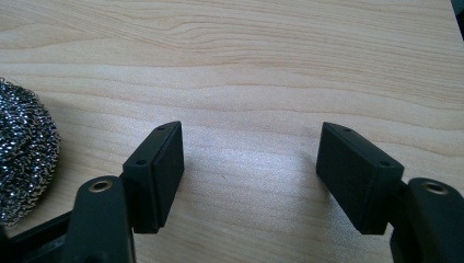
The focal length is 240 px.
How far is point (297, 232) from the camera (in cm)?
9.7
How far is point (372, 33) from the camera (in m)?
0.154
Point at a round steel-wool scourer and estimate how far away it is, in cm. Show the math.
Pixel: (30, 137)
Edges: (30, 91), (30, 210)
Size in the image = 210 - 91 = 119 px
Real size ≈ 4.6 cm
Distance from the camera = focal length × real size / size in the image = 240 × 4.6 / 119 = 9.3 cm
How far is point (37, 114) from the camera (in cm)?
9.1
